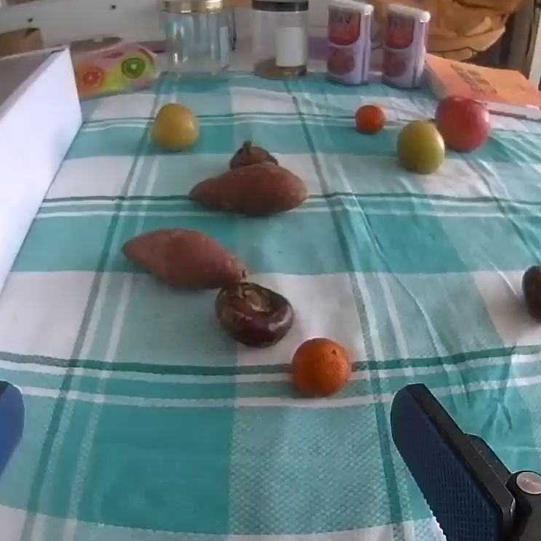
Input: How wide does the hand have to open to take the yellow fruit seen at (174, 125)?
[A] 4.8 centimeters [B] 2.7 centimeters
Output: [A]
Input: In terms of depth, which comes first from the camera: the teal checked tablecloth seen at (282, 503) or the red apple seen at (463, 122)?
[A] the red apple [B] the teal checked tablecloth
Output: [B]
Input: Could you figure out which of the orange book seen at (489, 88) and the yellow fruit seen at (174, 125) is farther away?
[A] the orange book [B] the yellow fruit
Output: [A]
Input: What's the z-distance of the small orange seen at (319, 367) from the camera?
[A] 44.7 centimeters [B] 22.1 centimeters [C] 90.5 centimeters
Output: [B]
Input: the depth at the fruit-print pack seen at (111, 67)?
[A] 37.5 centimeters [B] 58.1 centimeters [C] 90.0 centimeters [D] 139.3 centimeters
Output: [B]
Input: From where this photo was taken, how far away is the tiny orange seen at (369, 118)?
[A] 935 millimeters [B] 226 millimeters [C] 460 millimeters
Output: [C]
